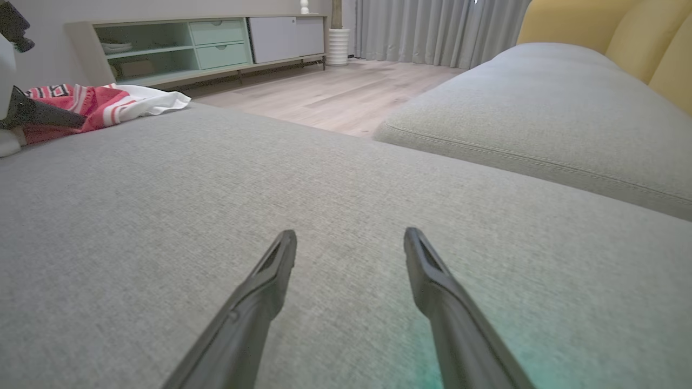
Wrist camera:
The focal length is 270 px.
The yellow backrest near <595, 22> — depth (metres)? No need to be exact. about 1.7 metres
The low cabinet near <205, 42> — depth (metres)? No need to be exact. about 1.8 metres
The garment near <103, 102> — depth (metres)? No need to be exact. about 0.3 metres
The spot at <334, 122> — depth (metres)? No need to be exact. about 1.5 metres
